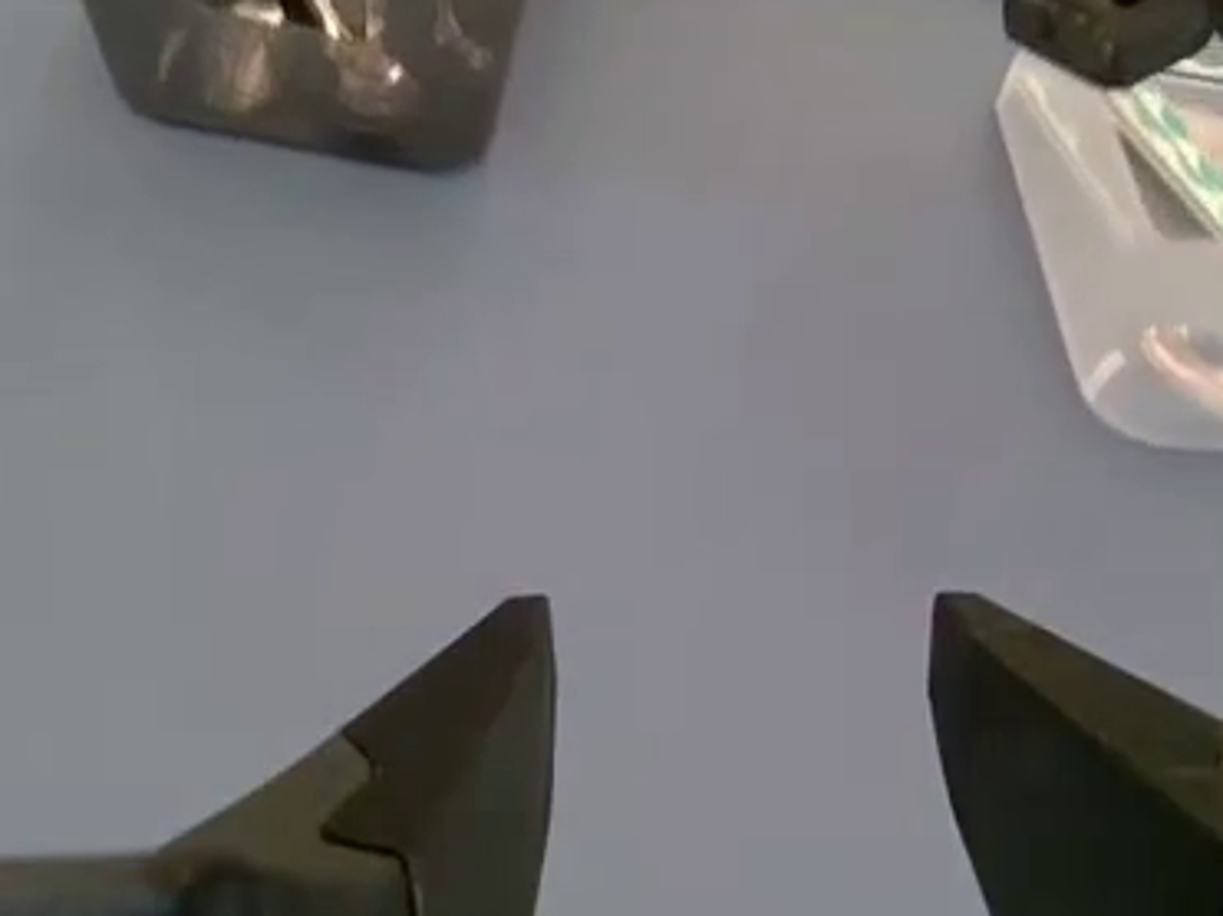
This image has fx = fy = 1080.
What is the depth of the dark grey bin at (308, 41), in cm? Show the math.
Actual size ≈ 12.3 cm
Edges: (93, 29), (515, 29)
Size in the image = 515 - 93 = 422 px
Depth = focal length × actual size / size in the image = 1080 × 12.3 / 422 = 31.5 cm
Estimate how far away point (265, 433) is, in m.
0.295
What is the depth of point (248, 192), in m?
0.336
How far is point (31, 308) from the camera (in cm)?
30.0
